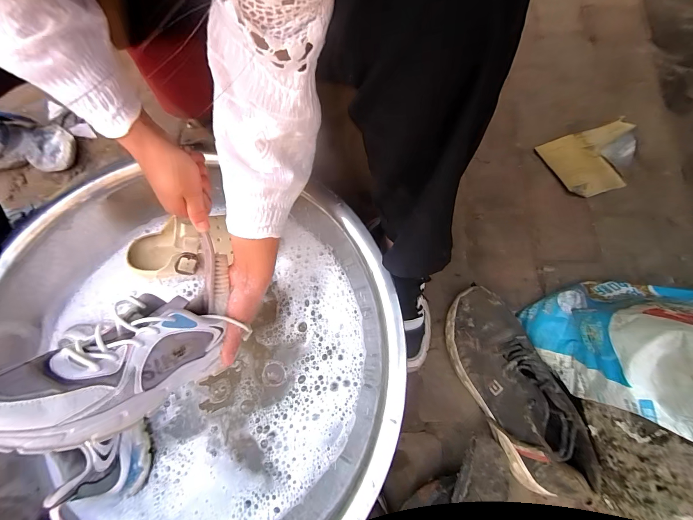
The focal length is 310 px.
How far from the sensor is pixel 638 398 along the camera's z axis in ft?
1.082

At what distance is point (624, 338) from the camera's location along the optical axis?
1.142 ft

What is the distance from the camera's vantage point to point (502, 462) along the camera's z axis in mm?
452

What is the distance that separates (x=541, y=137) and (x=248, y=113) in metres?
0.651

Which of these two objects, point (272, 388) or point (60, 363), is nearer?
point (60, 363)

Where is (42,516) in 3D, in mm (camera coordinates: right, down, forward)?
(-417, 351, 430)

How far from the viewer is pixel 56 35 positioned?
269mm

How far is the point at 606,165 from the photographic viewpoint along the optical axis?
62.4 cm

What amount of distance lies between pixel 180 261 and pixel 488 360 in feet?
1.613

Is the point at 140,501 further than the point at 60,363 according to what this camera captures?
Yes

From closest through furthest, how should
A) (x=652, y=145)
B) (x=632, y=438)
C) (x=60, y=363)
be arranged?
(x=60, y=363), (x=632, y=438), (x=652, y=145)

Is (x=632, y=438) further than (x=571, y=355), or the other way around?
(x=571, y=355)

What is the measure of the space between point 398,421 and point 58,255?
0.610m

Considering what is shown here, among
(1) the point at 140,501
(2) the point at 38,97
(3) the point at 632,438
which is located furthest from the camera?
(2) the point at 38,97

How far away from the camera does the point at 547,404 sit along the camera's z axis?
1.355 ft

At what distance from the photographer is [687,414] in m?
0.290

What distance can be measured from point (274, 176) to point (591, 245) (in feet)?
1.918

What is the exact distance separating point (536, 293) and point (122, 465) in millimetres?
689

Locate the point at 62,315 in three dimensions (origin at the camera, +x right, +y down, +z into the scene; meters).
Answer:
(-0.471, 0.091, 0.516)

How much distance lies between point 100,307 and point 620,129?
104.7cm

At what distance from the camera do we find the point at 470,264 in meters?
0.581

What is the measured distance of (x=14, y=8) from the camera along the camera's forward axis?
0.816 ft

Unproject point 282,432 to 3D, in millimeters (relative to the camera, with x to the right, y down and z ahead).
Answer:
(-95, 254, 460)
